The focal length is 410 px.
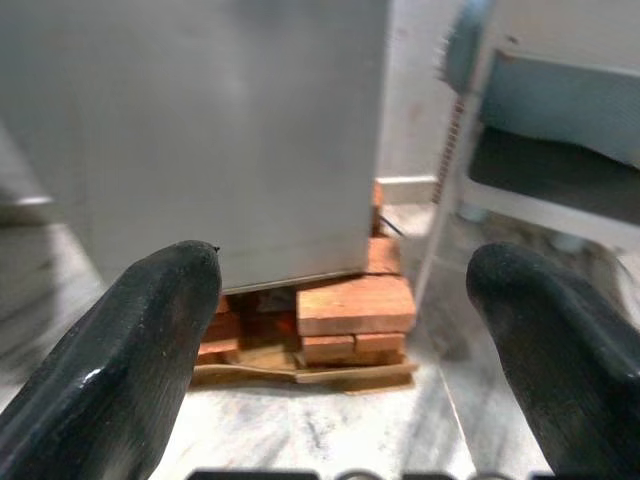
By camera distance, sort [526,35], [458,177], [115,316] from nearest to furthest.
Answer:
[115,316]
[526,35]
[458,177]

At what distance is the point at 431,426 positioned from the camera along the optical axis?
0.762 meters

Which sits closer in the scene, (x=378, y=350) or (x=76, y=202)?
(x=76, y=202)

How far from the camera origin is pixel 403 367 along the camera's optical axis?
0.788 meters

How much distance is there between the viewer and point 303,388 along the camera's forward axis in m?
0.812

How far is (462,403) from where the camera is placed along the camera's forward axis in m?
0.791

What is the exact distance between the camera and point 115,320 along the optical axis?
63 mm

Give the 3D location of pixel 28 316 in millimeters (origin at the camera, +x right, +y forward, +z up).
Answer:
(-673, 929, -175)

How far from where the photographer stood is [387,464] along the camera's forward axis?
717 millimetres

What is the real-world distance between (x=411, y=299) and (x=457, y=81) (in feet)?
1.232

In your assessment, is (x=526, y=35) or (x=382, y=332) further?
(x=382, y=332)

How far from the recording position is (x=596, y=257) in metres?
1.031

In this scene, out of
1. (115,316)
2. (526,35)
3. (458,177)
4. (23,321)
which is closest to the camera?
(115,316)

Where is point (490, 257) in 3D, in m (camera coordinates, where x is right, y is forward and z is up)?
(0.039, 0.096, -0.004)

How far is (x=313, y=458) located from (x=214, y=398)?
222 mm

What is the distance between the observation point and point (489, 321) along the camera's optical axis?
0.099 metres

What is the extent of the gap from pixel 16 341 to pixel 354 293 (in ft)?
2.445

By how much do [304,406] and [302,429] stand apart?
4.3 centimetres

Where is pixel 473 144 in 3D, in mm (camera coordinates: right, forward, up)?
(251, 685, 160)

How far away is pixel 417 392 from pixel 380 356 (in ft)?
0.337

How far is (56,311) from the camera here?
0.939 metres

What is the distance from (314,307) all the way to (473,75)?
453 millimetres

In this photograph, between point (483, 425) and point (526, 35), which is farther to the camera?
point (483, 425)
